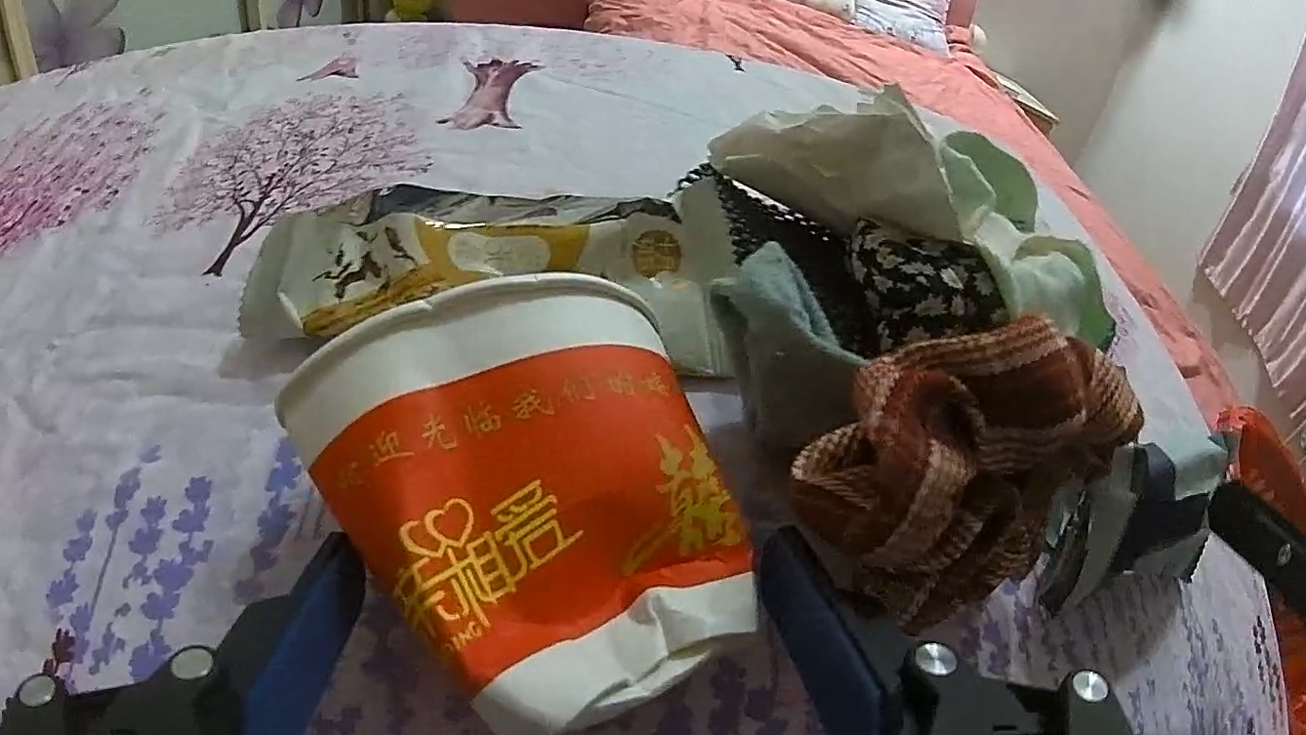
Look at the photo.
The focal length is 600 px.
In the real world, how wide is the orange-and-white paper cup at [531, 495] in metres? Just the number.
0.06
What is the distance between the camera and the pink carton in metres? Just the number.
Not in view.
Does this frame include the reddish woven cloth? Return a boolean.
True
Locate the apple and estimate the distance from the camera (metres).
Can't see any apple.
